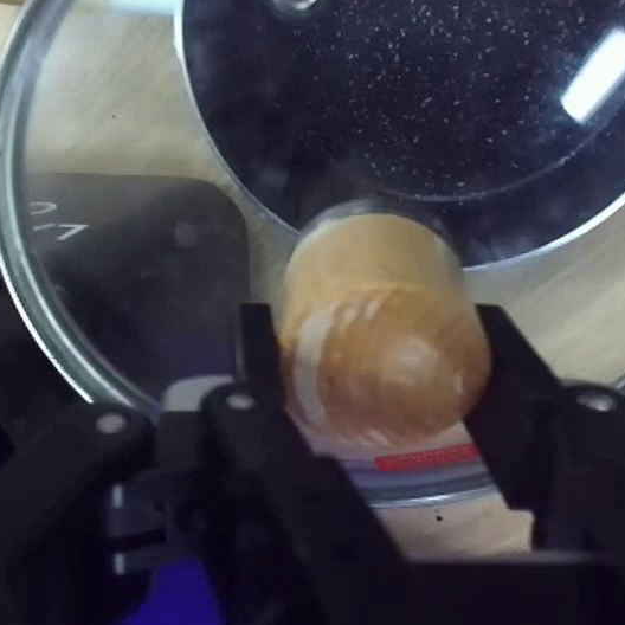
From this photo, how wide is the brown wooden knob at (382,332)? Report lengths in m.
0.033 meters
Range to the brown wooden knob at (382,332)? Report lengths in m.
0.141 meters
